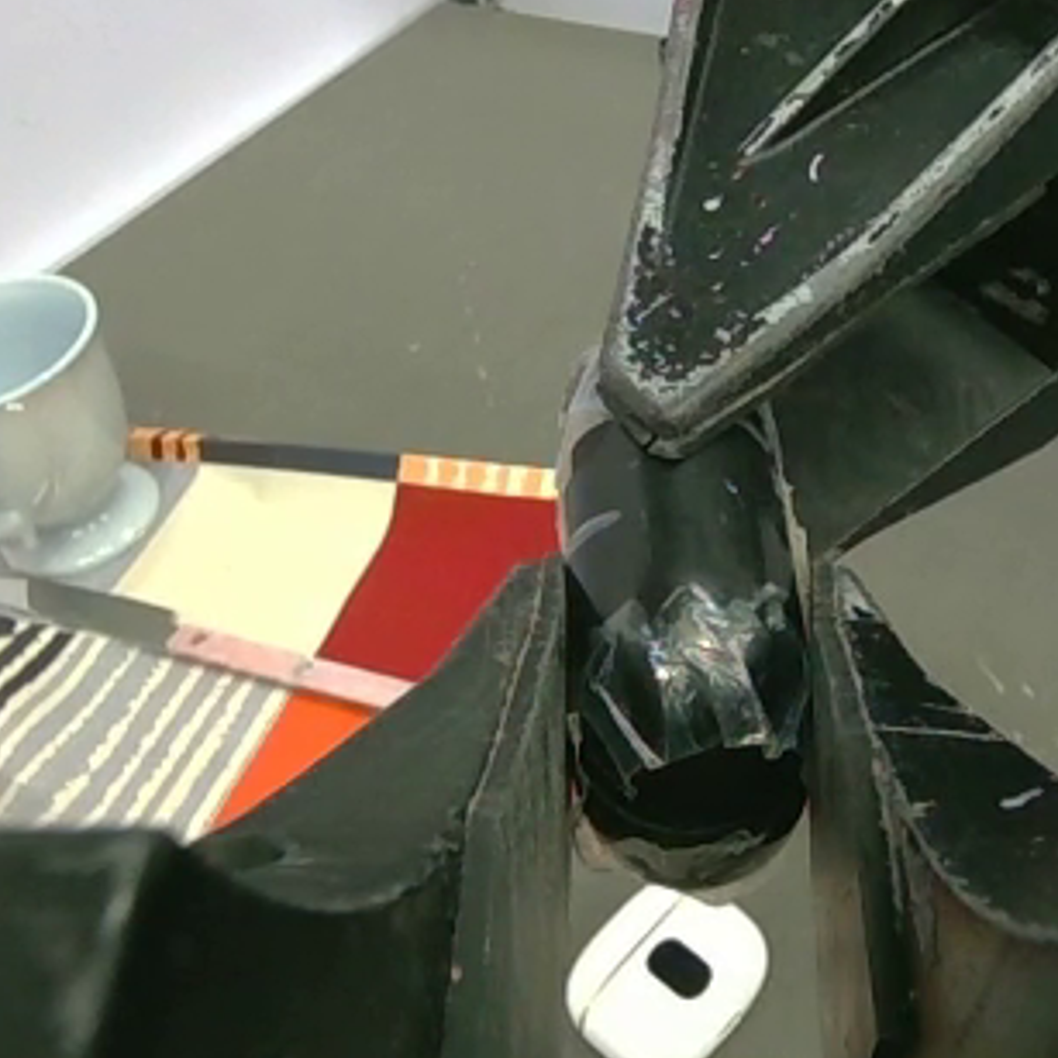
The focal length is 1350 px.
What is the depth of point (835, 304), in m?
0.140
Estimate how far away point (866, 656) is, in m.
0.116
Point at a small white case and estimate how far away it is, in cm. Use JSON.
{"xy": [659, 987], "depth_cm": 36.1}
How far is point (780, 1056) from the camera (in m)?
0.367
